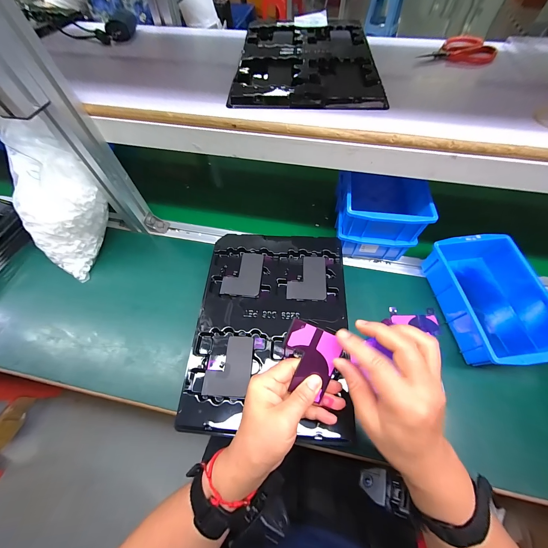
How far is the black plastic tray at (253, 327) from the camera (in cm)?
35.1
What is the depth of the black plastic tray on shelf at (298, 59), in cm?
39.3
